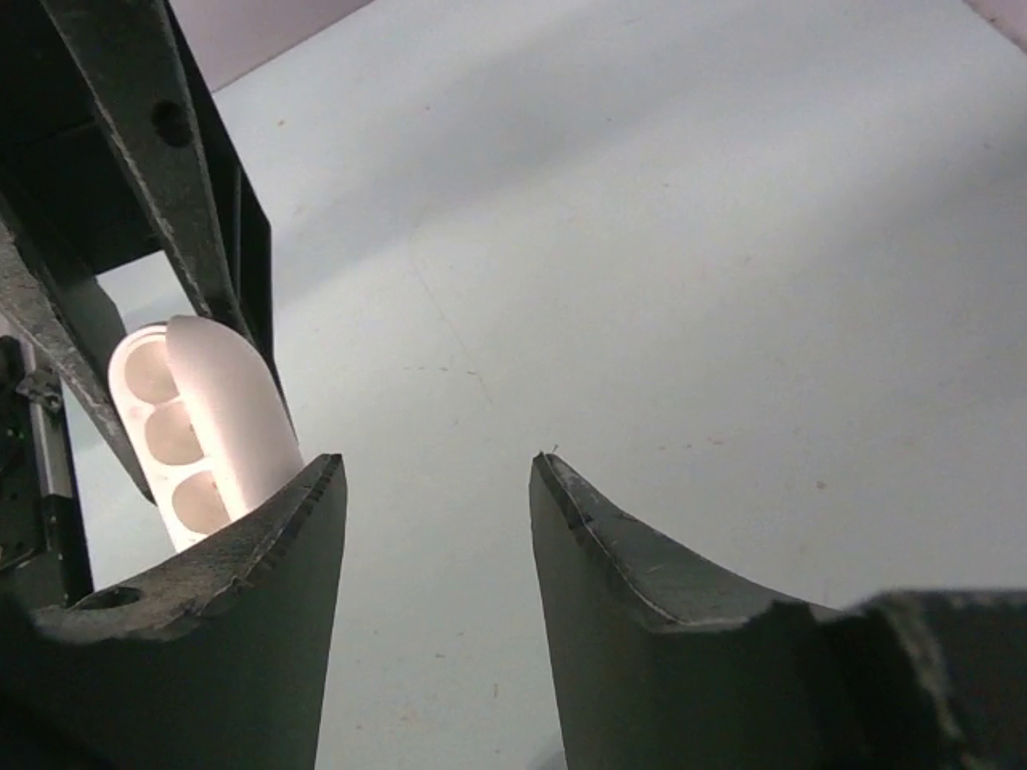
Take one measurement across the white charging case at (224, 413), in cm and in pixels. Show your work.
Physical span ≈ 3.4 cm
Edge pixels: (137, 450), (276, 392)
Span in pixels = √((276 - 137)² + (450 - 392)²) = 151 px
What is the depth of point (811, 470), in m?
0.379
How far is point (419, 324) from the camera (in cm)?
48.1
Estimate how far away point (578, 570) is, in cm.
9.9
